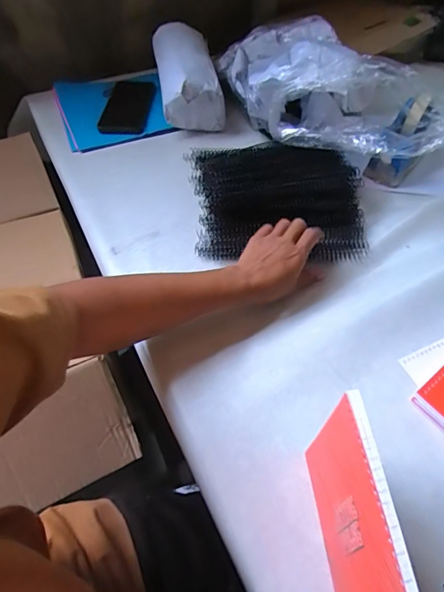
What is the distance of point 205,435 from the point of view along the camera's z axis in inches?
16.54

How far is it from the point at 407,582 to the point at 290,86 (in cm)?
54.5

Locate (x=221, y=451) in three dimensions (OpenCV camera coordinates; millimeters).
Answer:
(1, 152, 411)

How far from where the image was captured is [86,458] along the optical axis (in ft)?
1.997

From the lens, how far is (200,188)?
63.3cm

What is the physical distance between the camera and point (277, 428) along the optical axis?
421 mm

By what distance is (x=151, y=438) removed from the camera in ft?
3.494

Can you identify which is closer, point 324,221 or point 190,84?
point 324,221

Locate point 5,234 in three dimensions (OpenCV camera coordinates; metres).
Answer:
(-0.403, -0.117, 0.769)

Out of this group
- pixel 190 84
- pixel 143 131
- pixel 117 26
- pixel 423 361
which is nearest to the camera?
pixel 423 361

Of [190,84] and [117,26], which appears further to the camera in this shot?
[117,26]

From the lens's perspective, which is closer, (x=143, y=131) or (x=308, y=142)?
(x=308, y=142)

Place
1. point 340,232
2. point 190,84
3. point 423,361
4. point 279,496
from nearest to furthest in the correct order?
point 279,496 < point 423,361 < point 340,232 < point 190,84

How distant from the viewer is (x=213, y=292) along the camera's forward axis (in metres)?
0.448

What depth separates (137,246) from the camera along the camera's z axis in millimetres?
569

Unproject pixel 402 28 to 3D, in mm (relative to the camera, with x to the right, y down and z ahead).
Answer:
(406, -603, 850)

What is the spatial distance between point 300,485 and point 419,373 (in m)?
0.187

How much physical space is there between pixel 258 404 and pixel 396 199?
1.343ft

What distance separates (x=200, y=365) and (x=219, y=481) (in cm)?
11.8

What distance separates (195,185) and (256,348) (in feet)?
0.988

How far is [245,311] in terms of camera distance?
1.607 ft

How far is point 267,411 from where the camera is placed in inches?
16.97

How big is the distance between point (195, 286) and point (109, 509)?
0.926ft
